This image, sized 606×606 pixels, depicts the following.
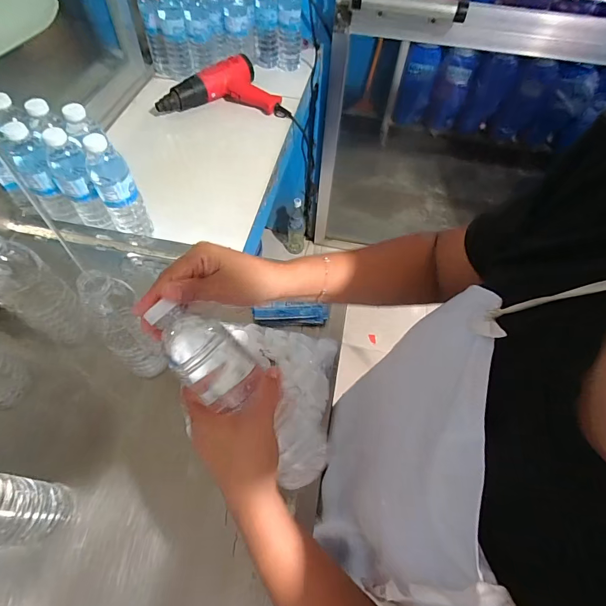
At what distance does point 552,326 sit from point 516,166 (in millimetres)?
2282

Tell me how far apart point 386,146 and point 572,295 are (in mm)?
2142

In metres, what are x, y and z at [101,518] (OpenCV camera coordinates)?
(-0.243, 0.260, 0.442)

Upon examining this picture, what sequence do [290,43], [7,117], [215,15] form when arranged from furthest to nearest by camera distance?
[290,43] → [215,15] → [7,117]

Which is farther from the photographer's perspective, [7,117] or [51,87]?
[51,87]

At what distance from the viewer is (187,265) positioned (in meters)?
0.32

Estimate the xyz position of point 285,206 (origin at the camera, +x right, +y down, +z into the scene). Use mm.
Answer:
(-78, -440, 1673)

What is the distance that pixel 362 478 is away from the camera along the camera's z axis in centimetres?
34.5

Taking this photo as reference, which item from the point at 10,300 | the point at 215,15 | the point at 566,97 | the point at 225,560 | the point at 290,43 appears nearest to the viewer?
the point at 225,560

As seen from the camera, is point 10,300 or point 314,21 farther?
point 314,21

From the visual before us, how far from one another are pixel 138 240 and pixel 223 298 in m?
0.40

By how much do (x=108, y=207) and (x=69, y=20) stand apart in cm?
73.5

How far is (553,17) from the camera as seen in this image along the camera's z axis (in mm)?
939

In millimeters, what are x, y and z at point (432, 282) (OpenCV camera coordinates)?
(149, -23, 423)

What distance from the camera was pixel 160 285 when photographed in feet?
1.00

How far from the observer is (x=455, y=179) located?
2.08 m

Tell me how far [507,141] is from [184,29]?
1.81m

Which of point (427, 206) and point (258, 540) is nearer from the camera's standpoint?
point (258, 540)

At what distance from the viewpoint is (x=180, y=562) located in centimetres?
41.6

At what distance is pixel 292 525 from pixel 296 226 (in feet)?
4.63

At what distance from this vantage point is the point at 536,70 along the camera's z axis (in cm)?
174.8

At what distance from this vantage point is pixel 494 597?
0.18 meters

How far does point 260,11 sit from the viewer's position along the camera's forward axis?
94.5 centimetres
